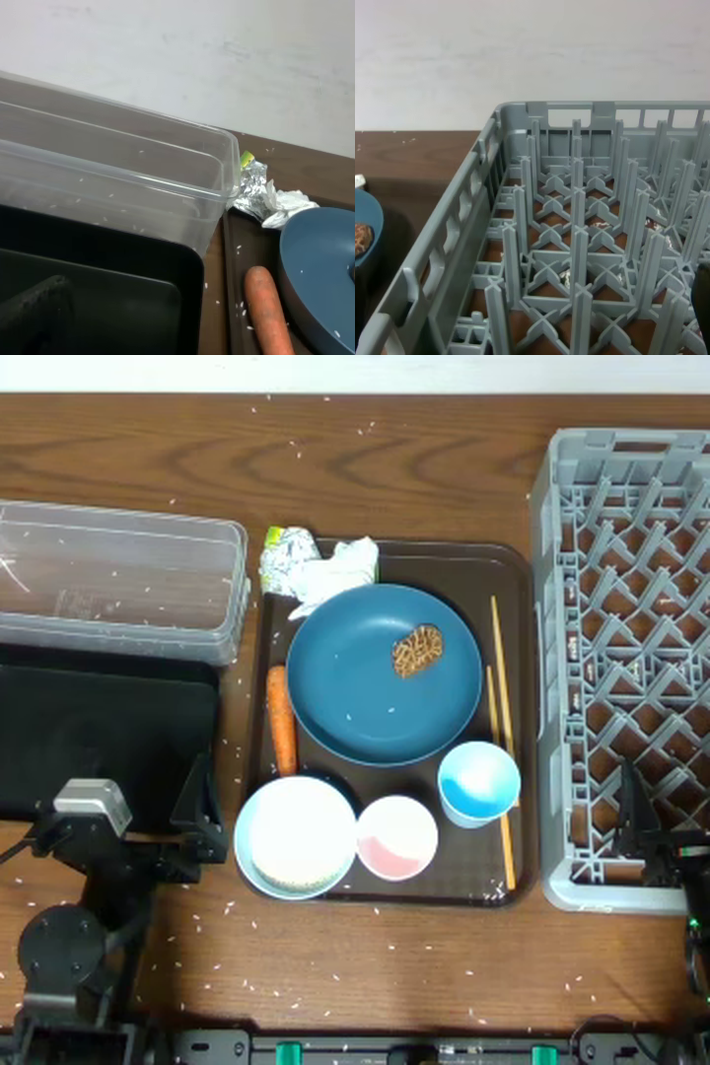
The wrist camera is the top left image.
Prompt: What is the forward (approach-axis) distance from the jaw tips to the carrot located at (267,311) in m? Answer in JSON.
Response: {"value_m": 0.119}

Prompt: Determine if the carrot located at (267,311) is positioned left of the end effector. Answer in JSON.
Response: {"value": false}

